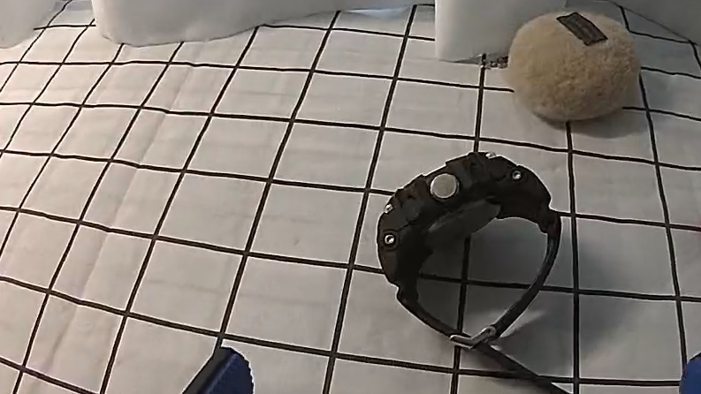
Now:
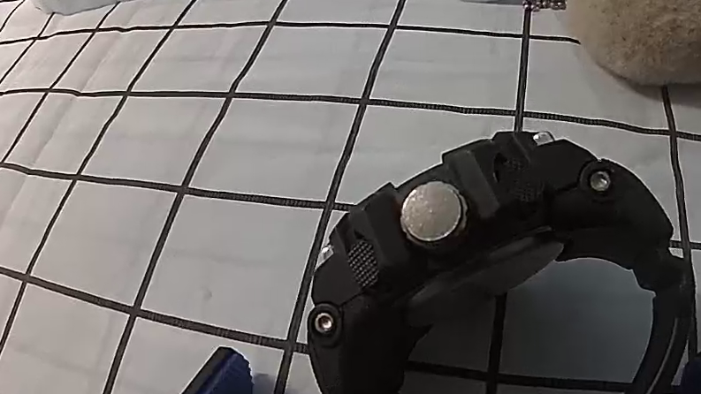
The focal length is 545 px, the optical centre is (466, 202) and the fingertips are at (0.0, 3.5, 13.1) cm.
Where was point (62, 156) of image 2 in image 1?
[166, 156]
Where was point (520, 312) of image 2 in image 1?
[477, 247]
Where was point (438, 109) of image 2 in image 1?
[426, 135]
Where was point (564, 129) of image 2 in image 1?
[503, 148]
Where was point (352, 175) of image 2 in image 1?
[379, 173]
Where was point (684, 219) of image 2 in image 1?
[573, 201]
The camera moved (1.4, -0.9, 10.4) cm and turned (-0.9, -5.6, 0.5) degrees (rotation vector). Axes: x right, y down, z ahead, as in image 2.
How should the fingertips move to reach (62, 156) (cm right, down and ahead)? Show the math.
In image 1: (166, 156)
Lens distortion: too large to triangulate
Estimated depth ≈ 14.9 cm
Right of the camera ≈ -13.9 cm
Down from the camera ≈ -1.6 cm
Offset = (right, down, depth) − fingertips = (-13.9, -1.6, 14.9) − (0.0, 3.5, 13.1) = (-13.9, -5.1, 1.8) cm
If I closed now, would that point be between the fingertips? no
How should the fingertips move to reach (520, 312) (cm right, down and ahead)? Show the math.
In image 1: (477, 247)
Lens distortion: small
With the camera's turn undone = (477, 247) rotated by (0.9, 5.6, -0.5) degrees = (531, 238)
Disparity in y = 238 − 312 = -74 px
Pixels from centre = 238 − 202 = 36 px
Depth = (focal length × move down − pixels from centre × move ahead) / disparity = (545 × (-0.9) − 36 × 10.4) / (-74) = (-490.5 − 374.4) / (-74) = -864.9 / (-74) = 11.7 cm
Right of the camera = (x − centre x) × depth / focal length = (520 − 466) × 11.7 / 545 = 1.2 cm
Down from the camera = (y − centre y) × depth / focal length = (312 − 202) × 11.7 / 545 = 2.4 cm
Offset = (right, down, depth) − fingertips = (1.2, 2.4, 11.7) − (0.0, 3.5, 13.1) = (1.2, -1.1, -1.4) cm
If I closed now, would that point be between the fingertips? maybe
